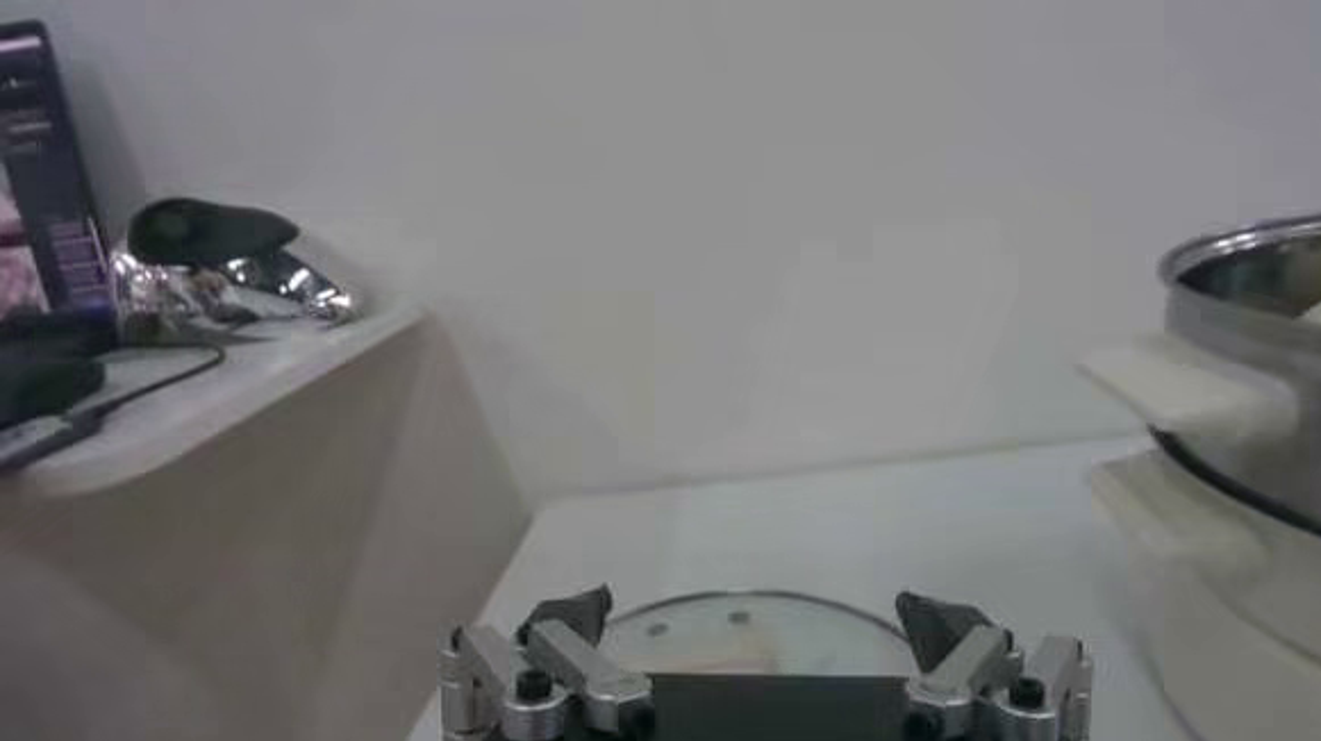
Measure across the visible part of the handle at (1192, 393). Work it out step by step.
True size: about 7.9 cm
Edges: (1094, 353), (1286, 431)
Apparent size = sqrt((1286 - 1094)^2 + (431 - 353)^2) = 207 px
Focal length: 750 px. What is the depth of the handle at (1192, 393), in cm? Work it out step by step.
Depth = focal length * true size / apparent size = 750 * 7.9 / 207 = 28.6 cm
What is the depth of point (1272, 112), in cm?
56.6
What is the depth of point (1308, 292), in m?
0.39
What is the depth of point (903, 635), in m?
0.45
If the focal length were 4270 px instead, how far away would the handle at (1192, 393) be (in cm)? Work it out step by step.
Depth = focal length * true size / apparent size = 4270 * 7.9 / 207 = 163.0 cm
